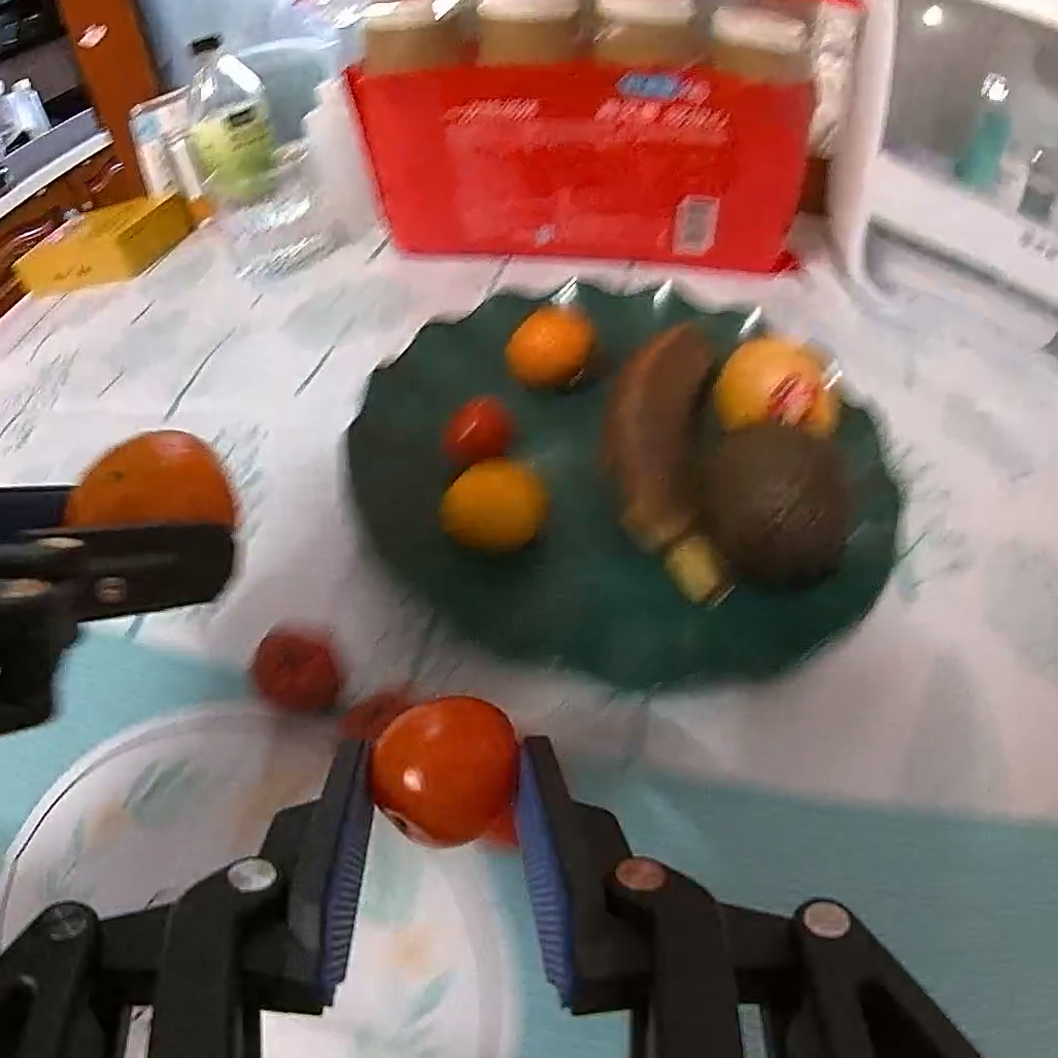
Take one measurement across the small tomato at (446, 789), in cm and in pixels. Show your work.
Physical size ≈ 2.8 cm
Edge pixels: (446, 696), (446, 846)
Apparent size = 846 − 696 = 150 px
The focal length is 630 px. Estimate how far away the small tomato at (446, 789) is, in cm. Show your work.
Depth = focal length × physical size / apparent size = 630 × 2.8 / 150 = 11.8 cm
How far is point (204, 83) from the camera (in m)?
0.393
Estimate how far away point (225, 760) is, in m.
0.213
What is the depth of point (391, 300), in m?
0.372
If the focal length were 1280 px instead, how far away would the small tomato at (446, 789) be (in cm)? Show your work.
Depth = focal length × physical size / apparent size = 1280 × 2.8 / 150 = 23.9 cm
